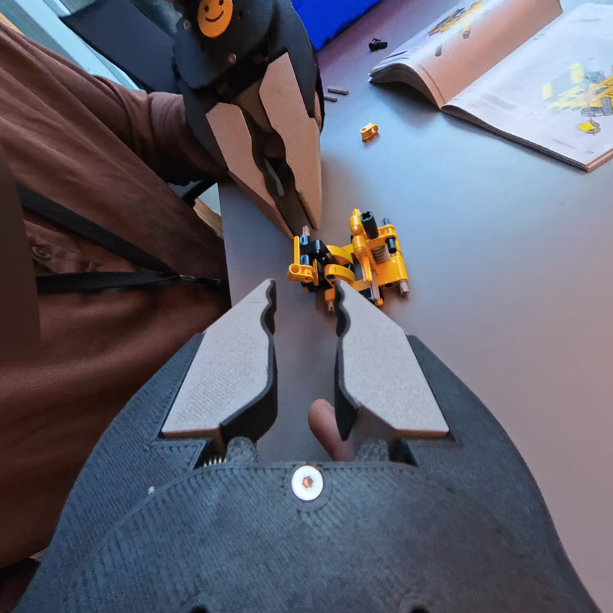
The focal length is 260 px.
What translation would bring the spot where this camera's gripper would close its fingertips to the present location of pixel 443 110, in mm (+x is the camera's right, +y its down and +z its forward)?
(111, -144, 55)

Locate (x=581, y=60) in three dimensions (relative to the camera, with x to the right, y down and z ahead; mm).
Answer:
(176, -158, 165)

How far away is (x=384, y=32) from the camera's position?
0.307m

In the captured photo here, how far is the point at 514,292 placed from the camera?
0.132 m

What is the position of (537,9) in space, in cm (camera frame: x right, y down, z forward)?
(17.0, -21.8, 18.9)

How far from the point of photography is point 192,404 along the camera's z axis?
69 mm

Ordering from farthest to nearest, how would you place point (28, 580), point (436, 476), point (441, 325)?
point (28, 580), point (441, 325), point (436, 476)

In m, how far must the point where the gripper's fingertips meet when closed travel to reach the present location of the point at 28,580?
0.258

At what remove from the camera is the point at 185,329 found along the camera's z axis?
26.2 cm

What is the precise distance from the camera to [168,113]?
1.048 ft

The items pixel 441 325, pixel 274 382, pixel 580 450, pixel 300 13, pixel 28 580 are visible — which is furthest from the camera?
pixel 300 13

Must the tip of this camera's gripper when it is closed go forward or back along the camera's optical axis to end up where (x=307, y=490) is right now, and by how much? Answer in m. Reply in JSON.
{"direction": "back", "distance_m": 0.100}

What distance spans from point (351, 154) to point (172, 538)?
0.275 metres

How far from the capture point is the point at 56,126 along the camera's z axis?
24.0 centimetres

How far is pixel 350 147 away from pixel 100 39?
1323 mm

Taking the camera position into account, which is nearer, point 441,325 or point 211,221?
point 441,325

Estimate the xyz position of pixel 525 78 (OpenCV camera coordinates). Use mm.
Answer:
(152, -158, 178)

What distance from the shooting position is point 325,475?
2.01 inches

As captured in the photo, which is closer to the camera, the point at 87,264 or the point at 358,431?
the point at 358,431

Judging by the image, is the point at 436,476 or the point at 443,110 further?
the point at 443,110

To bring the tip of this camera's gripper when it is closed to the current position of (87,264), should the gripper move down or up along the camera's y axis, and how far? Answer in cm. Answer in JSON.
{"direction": "up", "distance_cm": 2.3}

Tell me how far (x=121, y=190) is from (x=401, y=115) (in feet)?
0.937

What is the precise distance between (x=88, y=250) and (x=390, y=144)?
284 millimetres

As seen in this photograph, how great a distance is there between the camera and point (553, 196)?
14.2 cm

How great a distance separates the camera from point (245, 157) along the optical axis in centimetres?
17.1

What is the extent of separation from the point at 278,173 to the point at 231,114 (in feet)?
0.339

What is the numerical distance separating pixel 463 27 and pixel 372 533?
1.053 ft
